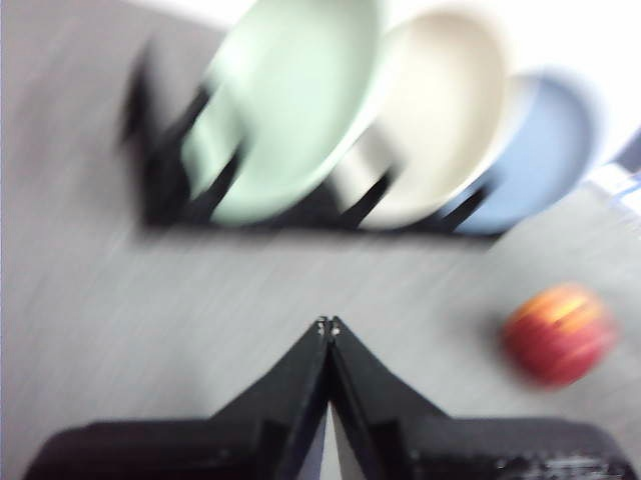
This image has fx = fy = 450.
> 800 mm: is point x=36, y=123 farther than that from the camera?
No
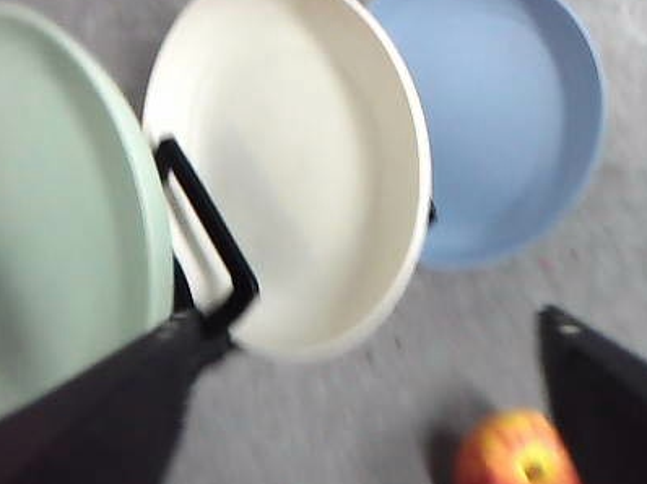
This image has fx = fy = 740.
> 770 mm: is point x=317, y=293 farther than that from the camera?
No
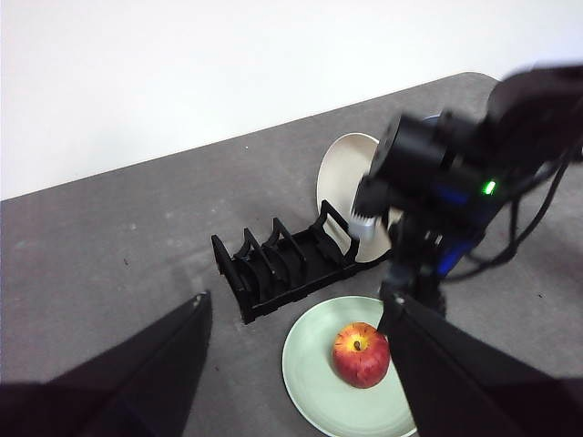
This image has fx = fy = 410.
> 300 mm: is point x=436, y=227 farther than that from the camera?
Yes
